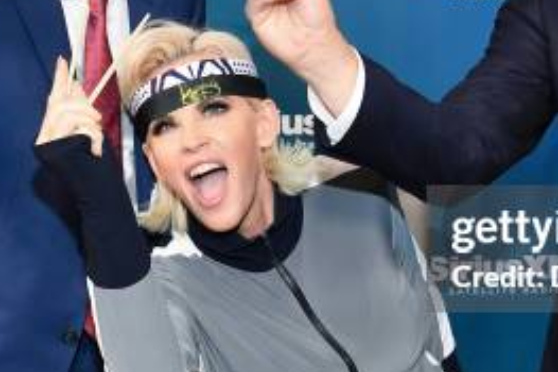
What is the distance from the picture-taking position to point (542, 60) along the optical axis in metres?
2.12

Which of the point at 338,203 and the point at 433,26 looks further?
the point at 433,26

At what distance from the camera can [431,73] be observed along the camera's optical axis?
144 inches

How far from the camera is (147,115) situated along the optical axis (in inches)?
89.1

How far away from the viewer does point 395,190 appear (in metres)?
2.47

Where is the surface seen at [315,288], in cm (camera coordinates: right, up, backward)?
(6, -16, -227)

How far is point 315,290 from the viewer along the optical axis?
7.45 ft

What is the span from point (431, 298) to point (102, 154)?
2.21ft

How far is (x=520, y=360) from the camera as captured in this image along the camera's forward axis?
12.4ft

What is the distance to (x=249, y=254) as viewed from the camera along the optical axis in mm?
2279

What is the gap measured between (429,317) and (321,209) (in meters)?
0.26

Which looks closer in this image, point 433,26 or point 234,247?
point 234,247

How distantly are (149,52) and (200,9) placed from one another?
297mm

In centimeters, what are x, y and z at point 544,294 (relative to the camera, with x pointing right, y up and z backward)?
(66, -27, -350)

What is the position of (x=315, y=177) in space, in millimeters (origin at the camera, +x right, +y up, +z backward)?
(62, 15, -2420)

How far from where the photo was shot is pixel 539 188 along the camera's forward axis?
377 centimetres

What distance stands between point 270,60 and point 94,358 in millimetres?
1421

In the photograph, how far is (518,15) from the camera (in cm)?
214

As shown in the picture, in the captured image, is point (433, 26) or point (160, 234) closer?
point (160, 234)

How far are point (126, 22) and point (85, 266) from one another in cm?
45

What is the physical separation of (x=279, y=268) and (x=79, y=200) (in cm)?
38
